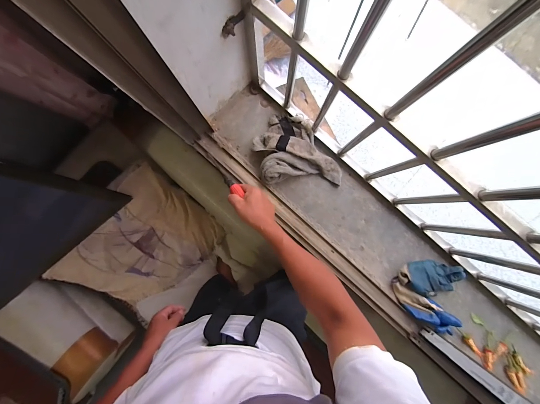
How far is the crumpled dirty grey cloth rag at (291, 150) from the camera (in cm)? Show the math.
Endpoints: (259, 167), (340, 168)
Real size: about 22.3 cm
Size in the image = sqrt((340 - 259)^2 + (168 - 167)^2) = 81 px
Focal length: about 250 px
Depth = focal length * real size / size in the image = 250 * 22.3 / 81 = 68.8 cm
